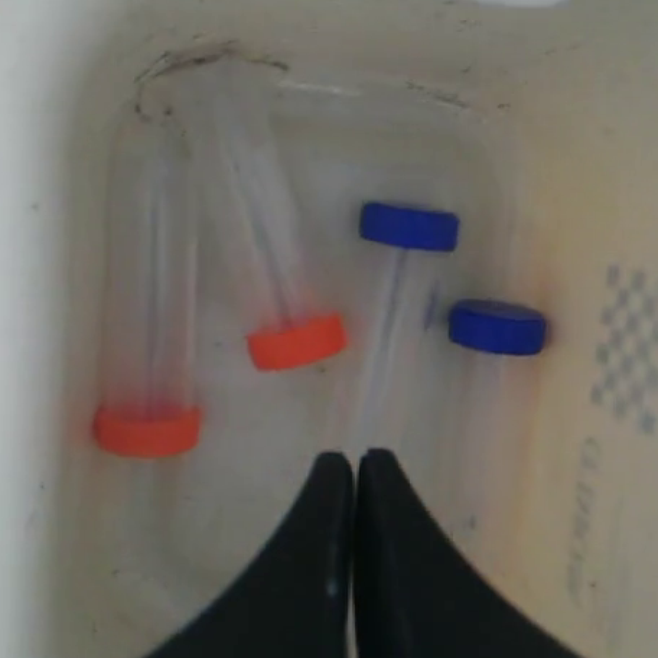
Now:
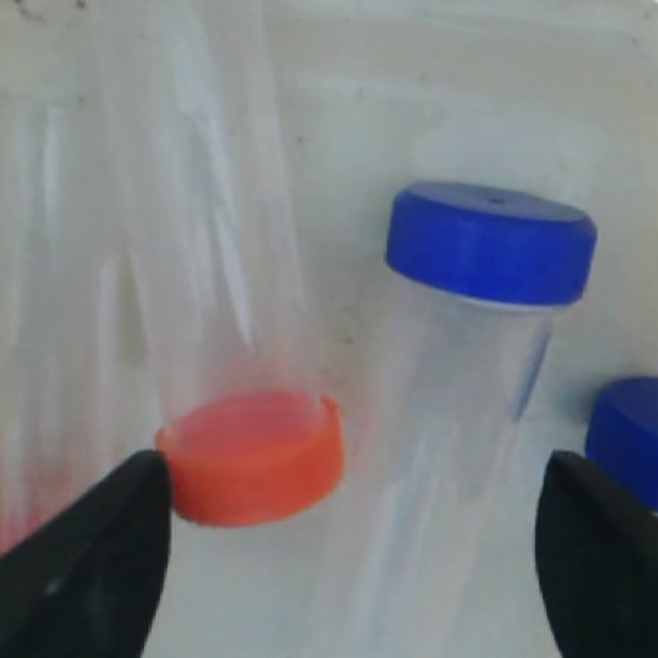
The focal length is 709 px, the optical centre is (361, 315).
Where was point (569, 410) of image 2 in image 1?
[440, 320]
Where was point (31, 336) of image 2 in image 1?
[143, 289]
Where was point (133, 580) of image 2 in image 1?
on the gripper
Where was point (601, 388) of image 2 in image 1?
[454, 305]
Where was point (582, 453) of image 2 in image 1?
[447, 339]
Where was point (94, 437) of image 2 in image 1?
[176, 349]
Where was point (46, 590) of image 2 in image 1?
on the gripper
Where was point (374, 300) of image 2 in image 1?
[331, 263]
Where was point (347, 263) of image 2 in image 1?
[316, 242]
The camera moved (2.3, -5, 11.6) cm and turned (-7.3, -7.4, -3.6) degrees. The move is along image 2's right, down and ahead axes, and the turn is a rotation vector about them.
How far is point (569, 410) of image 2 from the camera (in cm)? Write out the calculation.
Match in image 1: (440, 320)
Lens distortion: small
With the camera's turn undone = (440, 320) rotated by (7.3, 7.4, 3.6) degrees = (538, 236)
Disparity in y = 236 - 410 = -174 px
Pixels from centre = 236 - 315 = -79 px
Depth = (focal length * move down - pixels from centre * move ahead) / disparity = (709 * (-5) - (-79) * 11.6) / (-174) = (-3545 - (-916.4)) / (-174) = -2628.6 / (-174) = 15.1 cm
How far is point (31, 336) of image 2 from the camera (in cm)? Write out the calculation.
Match in image 1: (143, 289)
Lens distortion: small
With the camera's turn undone = (143, 289) rotated by (7.3, 7.4, 3.6) degrees = (243, 189)
Disparity in x = 243 - 31 = 212 px
Pixels from centre = 243 - 361 = -118 px
Depth = (focal length * move right - pixels from centre * move ahead) / disparity = (709 * 2.3 - (-118) * 11.6) / 212 = (1630.7 - (-1368.8)) / 212 = 2999.5 / 212 = 14.1 cm
